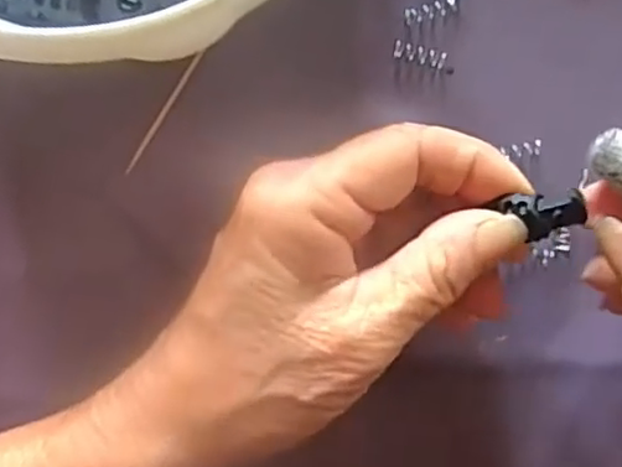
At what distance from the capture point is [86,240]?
0.275 m

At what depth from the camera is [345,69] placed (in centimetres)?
26.3

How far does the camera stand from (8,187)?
0.273m

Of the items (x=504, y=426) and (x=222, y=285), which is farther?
(x=504, y=426)

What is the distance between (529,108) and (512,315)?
0.074m

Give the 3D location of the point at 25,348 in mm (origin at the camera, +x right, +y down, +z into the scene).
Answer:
(-91, 36, 278)

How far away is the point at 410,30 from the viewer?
26.2cm

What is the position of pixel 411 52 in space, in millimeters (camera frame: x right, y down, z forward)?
(36, -64, 264)

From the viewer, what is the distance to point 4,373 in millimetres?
279

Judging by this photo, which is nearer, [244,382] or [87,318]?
[244,382]

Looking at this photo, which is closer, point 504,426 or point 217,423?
point 217,423

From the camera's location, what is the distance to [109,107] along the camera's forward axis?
0.268 meters

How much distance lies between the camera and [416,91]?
266 millimetres

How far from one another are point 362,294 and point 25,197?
12.7 centimetres

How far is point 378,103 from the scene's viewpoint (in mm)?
267

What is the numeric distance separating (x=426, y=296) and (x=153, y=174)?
0.358 ft

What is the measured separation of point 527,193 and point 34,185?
16.2 centimetres

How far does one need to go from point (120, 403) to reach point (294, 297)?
0.054 m

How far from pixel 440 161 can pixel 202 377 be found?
85 millimetres

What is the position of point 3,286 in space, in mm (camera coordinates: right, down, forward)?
(-99, 16, 277)

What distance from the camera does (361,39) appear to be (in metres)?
0.261
